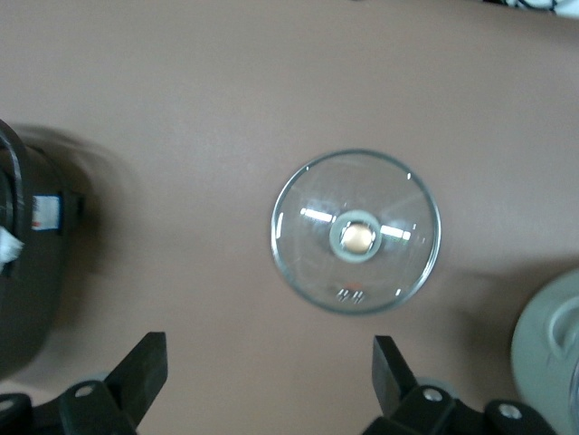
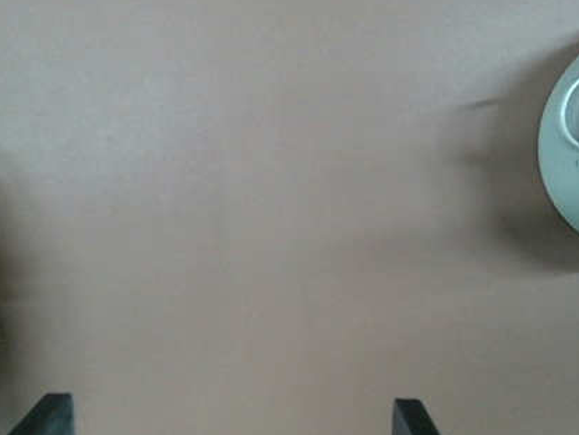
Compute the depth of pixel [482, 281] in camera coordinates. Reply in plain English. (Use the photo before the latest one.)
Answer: The z-distance from the camera to pixel [482, 281] is 49.4 centimeters.
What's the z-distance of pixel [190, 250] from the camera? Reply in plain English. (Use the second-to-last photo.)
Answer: The z-distance from the camera to pixel [190, 250] is 52.6 centimeters.
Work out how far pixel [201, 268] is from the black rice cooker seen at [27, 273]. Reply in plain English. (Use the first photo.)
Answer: The segment joining pixel [201, 268] and the black rice cooker seen at [27, 273] has a length of 21.2 centimeters.
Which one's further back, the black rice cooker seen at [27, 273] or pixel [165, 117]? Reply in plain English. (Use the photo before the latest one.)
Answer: Checking the black rice cooker seen at [27, 273] against pixel [165, 117], the farther from the camera turns out to be pixel [165, 117].
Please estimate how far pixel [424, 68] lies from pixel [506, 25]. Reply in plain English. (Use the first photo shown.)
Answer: Pixel [424, 68] and pixel [506, 25] sit about 12.1 centimeters from each other.
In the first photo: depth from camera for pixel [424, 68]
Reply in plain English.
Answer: Measured from the camera, pixel [424, 68] is 48.8 centimeters away.
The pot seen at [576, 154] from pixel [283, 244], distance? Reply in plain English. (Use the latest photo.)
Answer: The distance separating the pot seen at [576, 154] and pixel [283, 244] is roughly 31.0 centimeters.
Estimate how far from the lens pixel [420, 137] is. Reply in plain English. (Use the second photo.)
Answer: From the lens, pixel [420, 137] is about 61.1 centimeters away.
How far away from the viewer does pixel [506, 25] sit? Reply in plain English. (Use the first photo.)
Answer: Looking through the camera, pixel [506, 25] is about 47.5 centimeters away.
